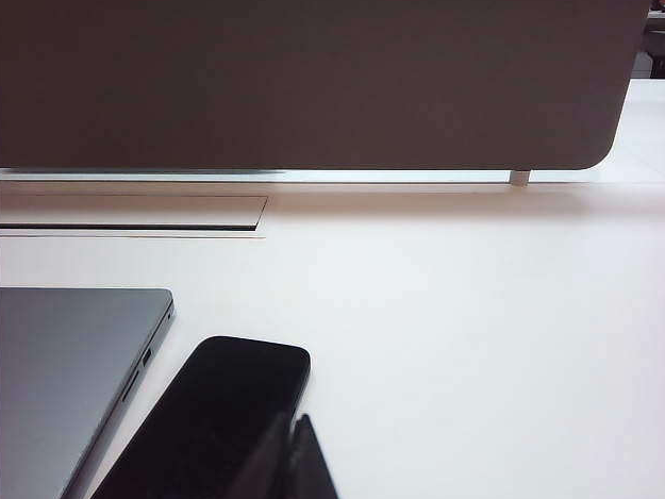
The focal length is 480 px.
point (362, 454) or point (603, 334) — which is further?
point (603, 334)

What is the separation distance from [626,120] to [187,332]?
89.6 cm

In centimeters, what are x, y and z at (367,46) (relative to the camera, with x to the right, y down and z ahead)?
(3.9, -22.4, 53.2)

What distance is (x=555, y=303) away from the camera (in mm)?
393

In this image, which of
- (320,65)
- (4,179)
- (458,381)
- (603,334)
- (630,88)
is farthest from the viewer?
(630,88)

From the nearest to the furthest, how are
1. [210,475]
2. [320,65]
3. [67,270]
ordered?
[210,475]
[67,270]
[320,65]

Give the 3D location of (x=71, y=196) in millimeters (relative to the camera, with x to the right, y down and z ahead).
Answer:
(-322, -66, 605)

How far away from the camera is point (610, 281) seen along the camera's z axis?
421 mm

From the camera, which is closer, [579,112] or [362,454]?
[362,454]

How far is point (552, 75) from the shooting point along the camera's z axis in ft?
1.774

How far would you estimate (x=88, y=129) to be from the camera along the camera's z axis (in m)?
0.602

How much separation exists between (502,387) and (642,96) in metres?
1.066

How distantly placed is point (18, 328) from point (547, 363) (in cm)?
36.8

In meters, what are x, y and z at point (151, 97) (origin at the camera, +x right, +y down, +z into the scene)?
(-0.213, -0.179, 0.575)

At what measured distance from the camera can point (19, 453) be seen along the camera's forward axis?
253 mm

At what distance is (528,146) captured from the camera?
1.934ft

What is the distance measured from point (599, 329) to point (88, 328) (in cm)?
37.2

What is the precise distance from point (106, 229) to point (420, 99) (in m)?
0.380

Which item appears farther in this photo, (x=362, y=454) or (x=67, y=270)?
(x=67, y=270)

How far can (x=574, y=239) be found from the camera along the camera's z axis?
49.1cm

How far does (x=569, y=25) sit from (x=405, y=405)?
1.469 ft

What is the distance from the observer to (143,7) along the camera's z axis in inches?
20.50

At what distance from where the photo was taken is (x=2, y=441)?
0.260 metres
